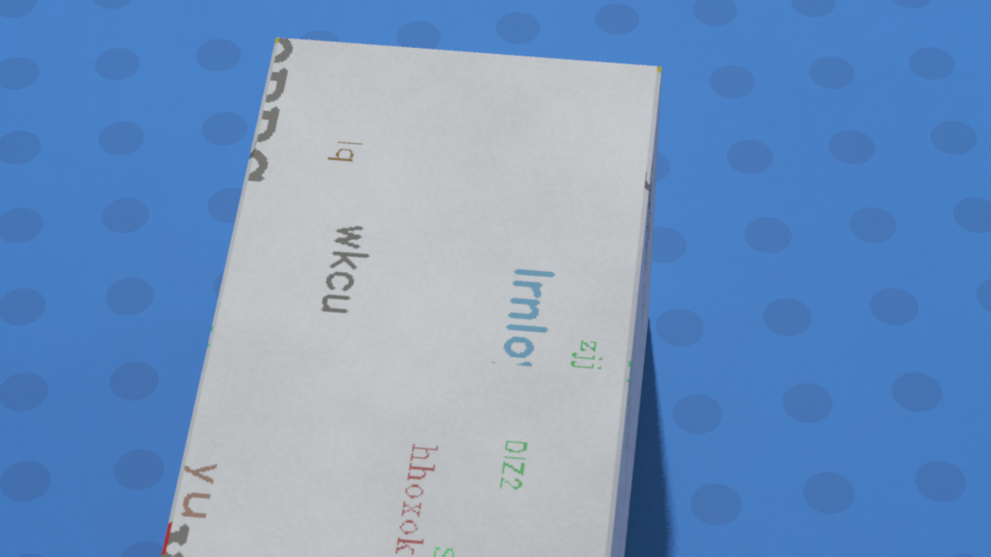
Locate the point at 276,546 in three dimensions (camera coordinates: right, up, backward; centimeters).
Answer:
(-3.4, -4.1, -45.6)

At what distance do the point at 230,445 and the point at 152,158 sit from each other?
0.477 feet

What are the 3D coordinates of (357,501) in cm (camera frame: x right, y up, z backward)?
(-2.1, -3.5, -46.2)

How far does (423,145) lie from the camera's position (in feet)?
1.67

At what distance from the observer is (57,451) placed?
0.56m

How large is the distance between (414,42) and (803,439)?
0.13 meters

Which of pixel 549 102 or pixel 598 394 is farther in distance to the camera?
pixel 549 102

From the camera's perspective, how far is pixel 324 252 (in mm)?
494

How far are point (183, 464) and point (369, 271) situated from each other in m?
0.05

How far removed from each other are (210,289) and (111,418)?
3.6 centimetres

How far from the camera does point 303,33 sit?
0.62 meters

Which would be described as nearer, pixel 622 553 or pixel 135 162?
pixel 622 553

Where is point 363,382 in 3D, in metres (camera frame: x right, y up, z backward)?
(-0.021, -0.017, -0.477)

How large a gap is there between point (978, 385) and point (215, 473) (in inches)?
6.61

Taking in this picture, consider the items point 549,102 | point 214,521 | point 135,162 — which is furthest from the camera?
point 135,162

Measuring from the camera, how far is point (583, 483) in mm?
464

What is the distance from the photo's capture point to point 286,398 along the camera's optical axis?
0.47 m

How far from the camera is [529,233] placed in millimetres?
496

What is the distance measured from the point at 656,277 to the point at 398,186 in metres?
0.09

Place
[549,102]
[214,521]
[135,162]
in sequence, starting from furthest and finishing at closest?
[135,162], [549,102], [214,521]

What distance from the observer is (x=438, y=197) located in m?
0.50

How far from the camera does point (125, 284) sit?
1.907 ft
